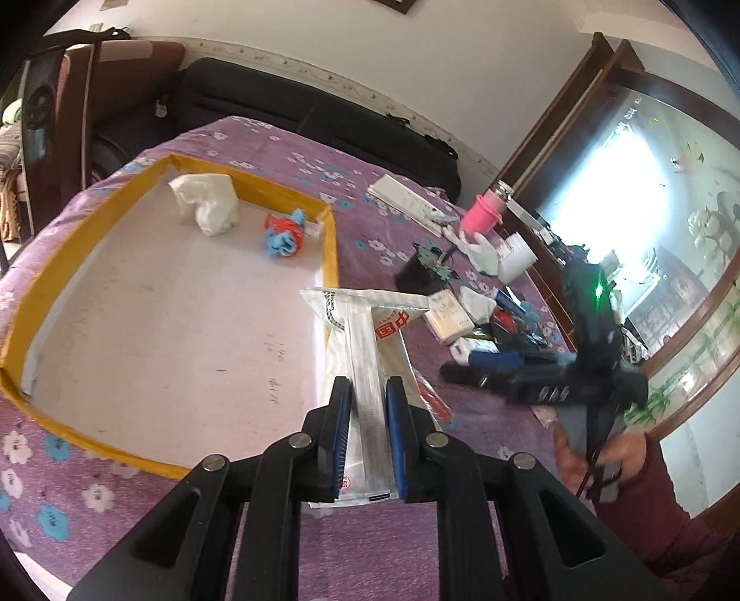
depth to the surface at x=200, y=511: 1.8 inches
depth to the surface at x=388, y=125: 54.0 inches
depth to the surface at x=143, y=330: 6.1 inches
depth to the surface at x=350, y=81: 50.1 inches
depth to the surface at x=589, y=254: 46.3 inches
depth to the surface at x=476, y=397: 11.7 inches
